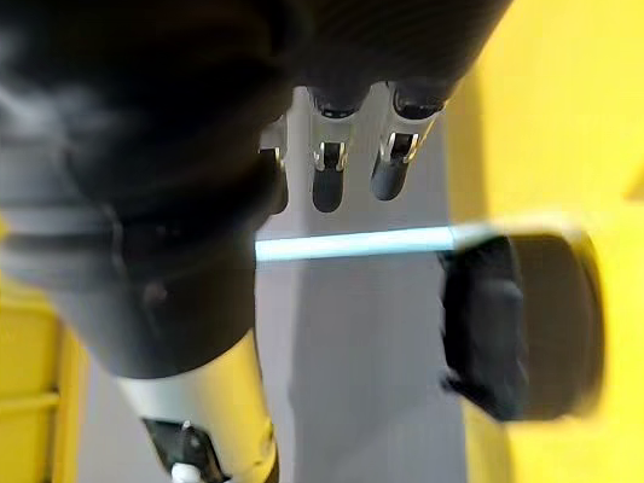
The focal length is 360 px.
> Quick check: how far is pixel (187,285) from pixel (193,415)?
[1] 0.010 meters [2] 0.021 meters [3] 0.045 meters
[3] 0.045 meters
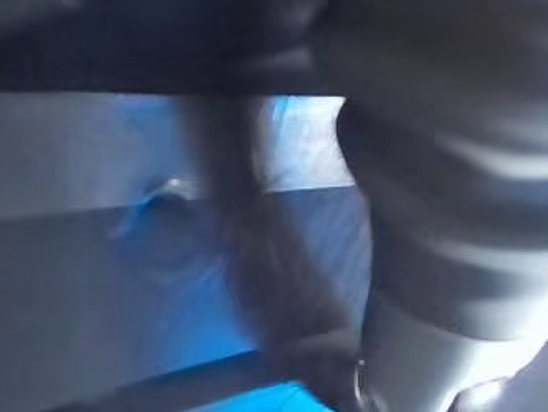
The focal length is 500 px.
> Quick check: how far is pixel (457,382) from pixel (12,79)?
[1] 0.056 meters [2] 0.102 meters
[2] 0.102 meters
